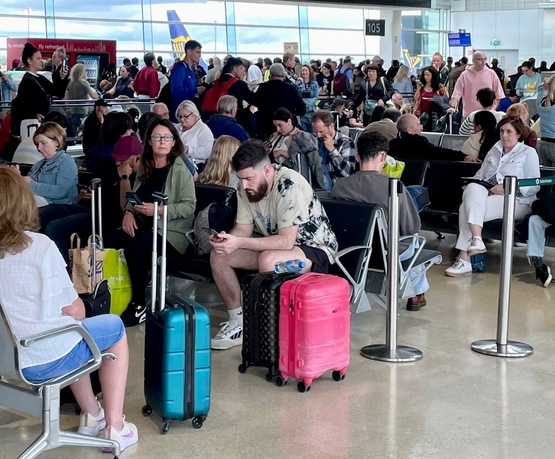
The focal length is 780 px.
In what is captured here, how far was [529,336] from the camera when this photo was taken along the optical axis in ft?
15.6

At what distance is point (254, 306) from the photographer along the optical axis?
3.99m

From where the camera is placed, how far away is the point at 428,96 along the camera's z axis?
39.4ft

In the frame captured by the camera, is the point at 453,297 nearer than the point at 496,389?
No

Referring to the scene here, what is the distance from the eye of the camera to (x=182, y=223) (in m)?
5.25

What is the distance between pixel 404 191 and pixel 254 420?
2.04m

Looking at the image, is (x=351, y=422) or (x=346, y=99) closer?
(x=351, y=422)

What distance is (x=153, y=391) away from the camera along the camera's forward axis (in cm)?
347

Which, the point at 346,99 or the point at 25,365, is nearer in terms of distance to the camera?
the point at 25,365

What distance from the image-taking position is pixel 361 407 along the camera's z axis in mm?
3711

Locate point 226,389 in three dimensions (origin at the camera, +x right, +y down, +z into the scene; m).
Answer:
(-0.25, 0.81, 3.95)

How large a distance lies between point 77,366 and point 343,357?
1504 millimetres

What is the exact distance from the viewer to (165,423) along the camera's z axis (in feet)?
11.2

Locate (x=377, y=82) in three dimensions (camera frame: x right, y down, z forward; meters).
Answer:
(1.56, -2.29, 12.22)

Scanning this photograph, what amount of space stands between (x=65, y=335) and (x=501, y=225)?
425cm

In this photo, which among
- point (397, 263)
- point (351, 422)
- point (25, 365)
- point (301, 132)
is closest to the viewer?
point (25, 365)

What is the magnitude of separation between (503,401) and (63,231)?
334 cm

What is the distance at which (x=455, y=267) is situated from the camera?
20.4ft

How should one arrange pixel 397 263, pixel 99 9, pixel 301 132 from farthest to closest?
pixel 99 9 > pixel 301 132 > pixel 397 263

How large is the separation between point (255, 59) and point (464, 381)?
81.9 feet

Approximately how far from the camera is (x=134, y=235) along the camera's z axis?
5.38 metres

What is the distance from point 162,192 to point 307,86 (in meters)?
8.49

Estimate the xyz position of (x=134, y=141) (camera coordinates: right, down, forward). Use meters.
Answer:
(-1.11, -0.68, 6.09)
